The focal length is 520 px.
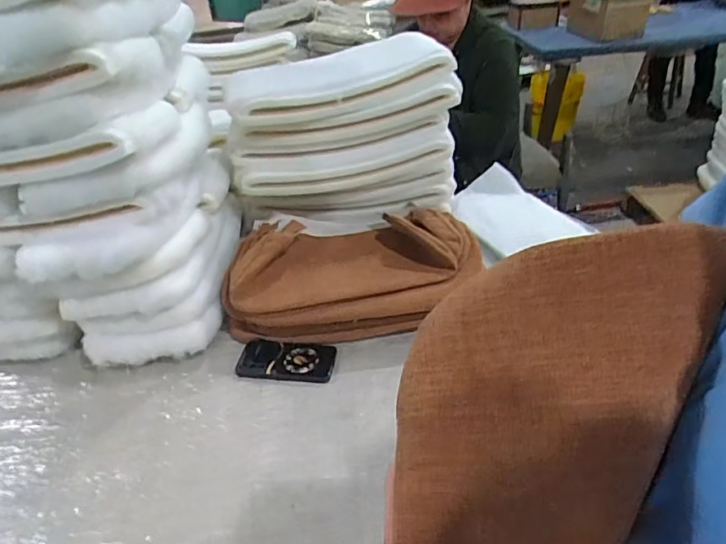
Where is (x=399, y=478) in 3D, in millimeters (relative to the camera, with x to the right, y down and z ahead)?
(20, 113, 284)

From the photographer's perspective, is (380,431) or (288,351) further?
(288,351)

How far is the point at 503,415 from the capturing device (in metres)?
0.279

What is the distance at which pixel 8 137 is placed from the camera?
2.243 ft

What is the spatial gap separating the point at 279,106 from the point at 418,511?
34.35 inches

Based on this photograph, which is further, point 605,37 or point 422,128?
point 605,37

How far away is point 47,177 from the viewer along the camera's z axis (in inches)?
28.49

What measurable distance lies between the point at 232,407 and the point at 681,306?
2.296 ft

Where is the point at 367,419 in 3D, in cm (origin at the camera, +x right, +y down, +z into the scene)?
(0.7, 22.4, 78.1)

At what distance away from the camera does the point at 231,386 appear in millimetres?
863

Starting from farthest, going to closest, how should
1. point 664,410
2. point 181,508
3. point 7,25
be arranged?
point 181,508 → point 7,25 → point 664,410

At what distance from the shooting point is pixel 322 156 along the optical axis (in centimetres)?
107.5

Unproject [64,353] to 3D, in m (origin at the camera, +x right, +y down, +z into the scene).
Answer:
(-0.549, 0.149, 0.932)

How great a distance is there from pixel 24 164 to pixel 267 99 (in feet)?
1.416

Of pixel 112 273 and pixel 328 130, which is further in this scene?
pixel 328 130

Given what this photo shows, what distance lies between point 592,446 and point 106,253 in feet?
2.371

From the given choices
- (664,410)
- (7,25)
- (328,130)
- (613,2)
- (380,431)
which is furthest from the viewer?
(613,2)

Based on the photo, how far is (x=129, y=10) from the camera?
0.719 meters

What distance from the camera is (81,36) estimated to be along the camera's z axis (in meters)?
0.664

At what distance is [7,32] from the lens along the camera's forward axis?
58.8 cm

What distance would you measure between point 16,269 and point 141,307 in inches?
7.41

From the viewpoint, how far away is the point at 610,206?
2471 millimetres

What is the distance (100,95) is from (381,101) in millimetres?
542
